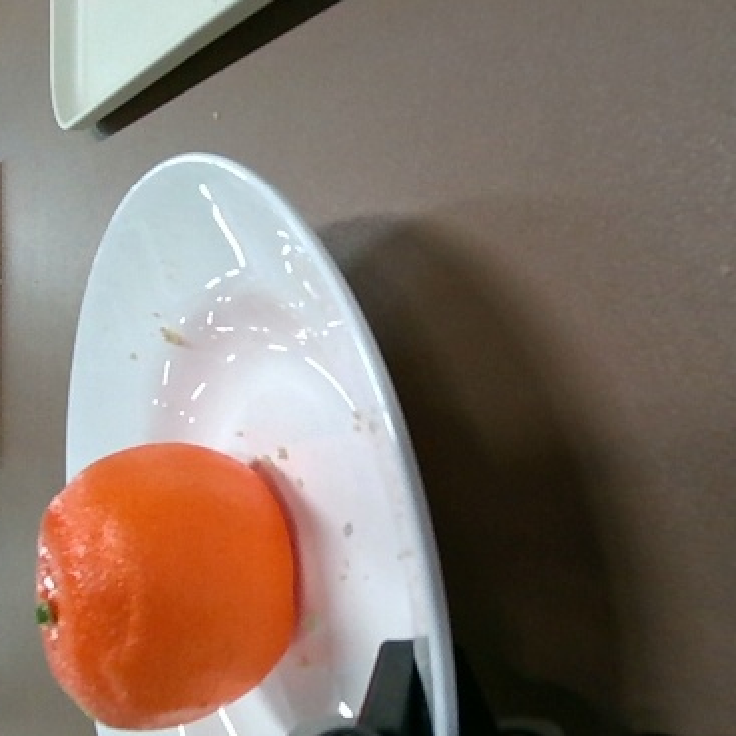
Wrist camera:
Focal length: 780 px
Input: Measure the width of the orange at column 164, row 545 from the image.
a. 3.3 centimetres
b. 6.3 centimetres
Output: b
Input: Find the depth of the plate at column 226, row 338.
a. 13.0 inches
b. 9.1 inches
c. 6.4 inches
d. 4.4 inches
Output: b
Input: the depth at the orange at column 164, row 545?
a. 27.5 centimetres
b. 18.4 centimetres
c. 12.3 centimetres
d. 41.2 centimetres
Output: b
